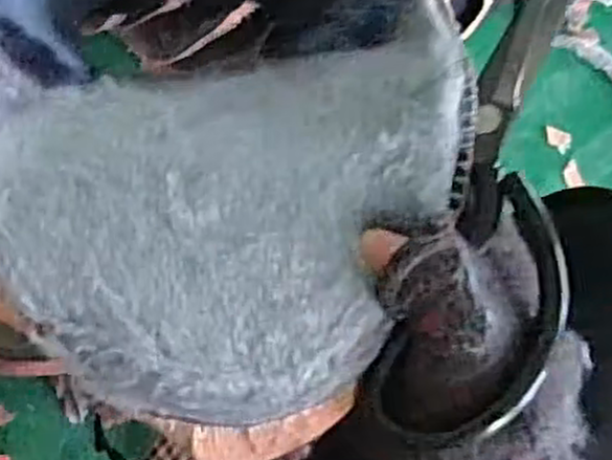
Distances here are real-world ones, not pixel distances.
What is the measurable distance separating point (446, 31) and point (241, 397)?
0.525 ft

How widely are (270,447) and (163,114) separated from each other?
125 mm

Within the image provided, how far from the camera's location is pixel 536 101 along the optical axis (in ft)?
2.788

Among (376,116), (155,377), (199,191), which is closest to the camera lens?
(155,377)

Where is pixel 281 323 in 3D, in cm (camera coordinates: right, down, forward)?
(-0.9, 3.0, 25.6)

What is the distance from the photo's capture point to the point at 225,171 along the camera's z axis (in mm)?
268

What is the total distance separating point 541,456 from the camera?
0.270m

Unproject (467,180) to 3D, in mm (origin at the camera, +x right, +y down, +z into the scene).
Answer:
(55, -18, 297)

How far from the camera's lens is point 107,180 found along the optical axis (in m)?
0.256

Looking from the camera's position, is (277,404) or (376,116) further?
(376,116)

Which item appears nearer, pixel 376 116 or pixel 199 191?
pixel 199 191

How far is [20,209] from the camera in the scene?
0.241m

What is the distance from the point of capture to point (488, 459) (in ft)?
0.880

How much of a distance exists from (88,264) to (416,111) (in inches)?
5.13

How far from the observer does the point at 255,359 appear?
24.8cm

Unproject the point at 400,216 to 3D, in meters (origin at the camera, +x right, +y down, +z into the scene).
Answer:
(0.030, -0.005, 0.279)

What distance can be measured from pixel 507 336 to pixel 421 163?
0.213 ft

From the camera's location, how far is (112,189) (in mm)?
255

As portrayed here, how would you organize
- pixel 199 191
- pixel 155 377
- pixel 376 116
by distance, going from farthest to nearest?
pixel 376 116 → pixel 199 191 → pixel 155 377

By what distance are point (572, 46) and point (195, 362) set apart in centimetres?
70.3

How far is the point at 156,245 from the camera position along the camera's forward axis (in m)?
0.250
